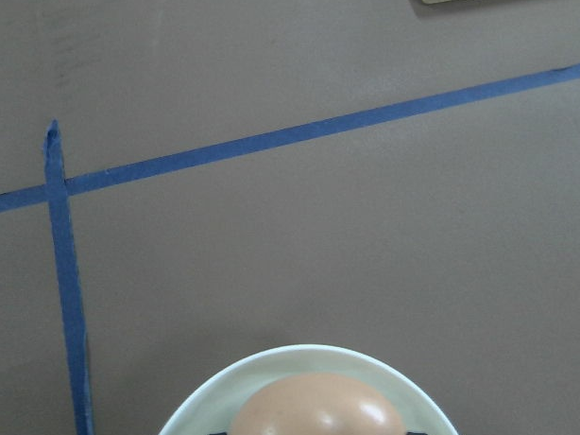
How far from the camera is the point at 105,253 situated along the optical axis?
0.217 metres

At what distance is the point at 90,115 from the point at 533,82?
26.3 centimetres

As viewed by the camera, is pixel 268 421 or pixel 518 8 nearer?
pixel 268 421

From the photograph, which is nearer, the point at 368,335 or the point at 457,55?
the point at 368,335

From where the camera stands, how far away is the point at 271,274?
0.220 metres

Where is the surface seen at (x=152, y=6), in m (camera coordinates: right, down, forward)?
(-0.086, -0.131, 0.272)

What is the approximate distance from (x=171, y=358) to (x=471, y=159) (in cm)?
19.2

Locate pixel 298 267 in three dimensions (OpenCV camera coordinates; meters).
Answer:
(0.005, 0.025, 0.222)

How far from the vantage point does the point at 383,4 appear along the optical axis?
0.935ft

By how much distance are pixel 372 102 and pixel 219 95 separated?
0.089 m

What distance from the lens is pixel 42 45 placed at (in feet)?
0.843

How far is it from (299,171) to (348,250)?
5.0cm

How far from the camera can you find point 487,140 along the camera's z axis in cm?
25.5

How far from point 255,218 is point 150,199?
0.056m

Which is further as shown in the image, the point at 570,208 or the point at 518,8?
the point at 518,8

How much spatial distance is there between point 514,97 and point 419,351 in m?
0.164

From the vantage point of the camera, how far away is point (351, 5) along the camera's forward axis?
0.283 metres

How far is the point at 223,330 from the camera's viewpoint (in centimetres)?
20.9

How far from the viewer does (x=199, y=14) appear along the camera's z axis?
272 mm

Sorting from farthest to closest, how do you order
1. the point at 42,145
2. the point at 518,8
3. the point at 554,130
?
the point at 518,8 → the point at 554,130 → the point at 42,145

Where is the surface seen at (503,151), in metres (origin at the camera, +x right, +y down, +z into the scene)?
(0.122, -0.038, 0.253)

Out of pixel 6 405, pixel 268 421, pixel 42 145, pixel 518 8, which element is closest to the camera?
pixel 268 421

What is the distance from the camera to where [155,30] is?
266mm
